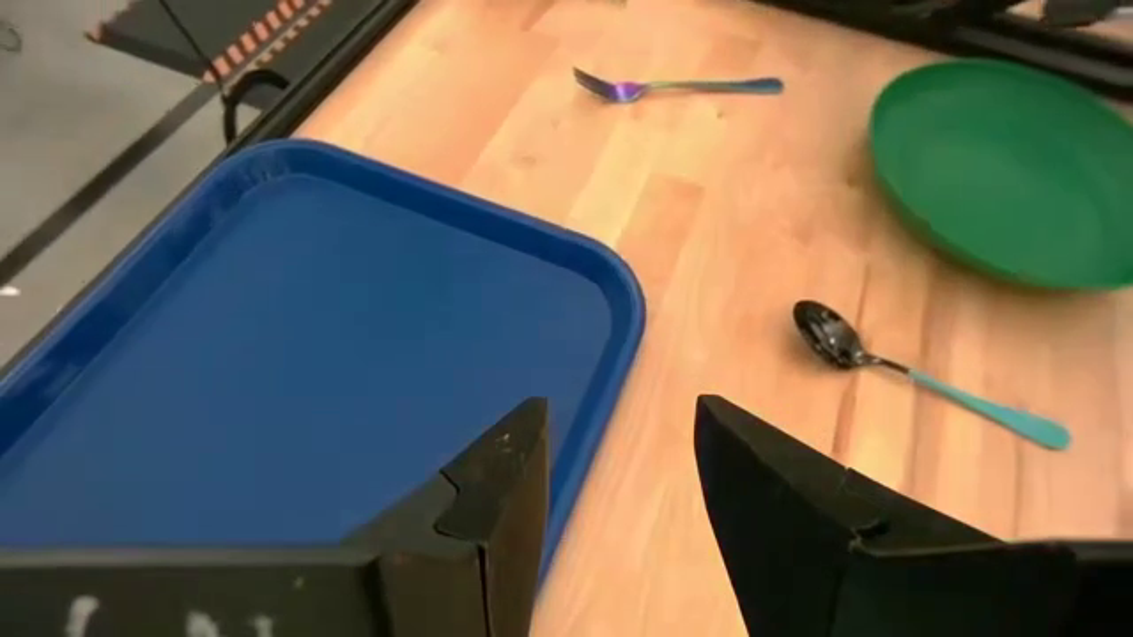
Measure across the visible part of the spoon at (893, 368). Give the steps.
Physical span ≈ 19.5 cm
Edge pixels: (793, 317), (1054, 449)
Apparent span = sqrt((1054 - 793)^2 + (449 - 317)^2) = 292 px
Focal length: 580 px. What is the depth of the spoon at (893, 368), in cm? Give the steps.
Distance from the camera = focal length * physical span / apparent span = 580 * 19.5 / 292 = 38.7 cm
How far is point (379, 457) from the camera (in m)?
0.36
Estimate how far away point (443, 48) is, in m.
0.56
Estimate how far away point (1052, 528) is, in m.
0.36
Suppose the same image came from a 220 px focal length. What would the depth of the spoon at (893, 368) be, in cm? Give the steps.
Distance from the camera = focal length * physical span / apparent span = 220 * 19.5 / 292 = 14.7 cm
